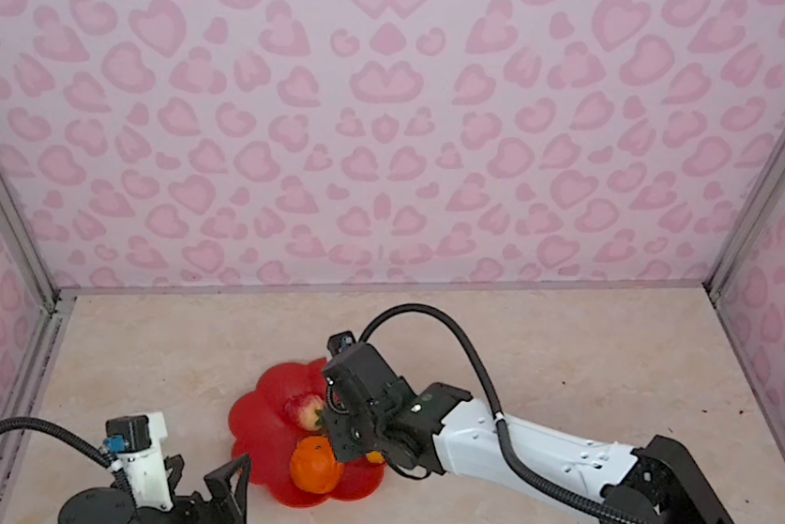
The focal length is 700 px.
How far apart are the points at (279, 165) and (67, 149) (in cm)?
31.8
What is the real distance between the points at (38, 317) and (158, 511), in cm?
74.7
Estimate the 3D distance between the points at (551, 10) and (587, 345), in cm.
51.6
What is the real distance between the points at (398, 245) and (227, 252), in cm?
29.4
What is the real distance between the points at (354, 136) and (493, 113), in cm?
20.6
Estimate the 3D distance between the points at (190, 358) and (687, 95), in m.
0.84
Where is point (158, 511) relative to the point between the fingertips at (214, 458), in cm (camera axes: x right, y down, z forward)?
-3.3, 3.3, -10.2
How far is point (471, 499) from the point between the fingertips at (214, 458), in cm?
39.9
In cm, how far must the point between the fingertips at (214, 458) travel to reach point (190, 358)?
42.2
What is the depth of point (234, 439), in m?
0.99
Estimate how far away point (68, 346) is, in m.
1.18
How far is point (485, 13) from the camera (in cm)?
92.0
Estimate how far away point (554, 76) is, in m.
0.98
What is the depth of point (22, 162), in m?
1.07
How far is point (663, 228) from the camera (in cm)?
118.7
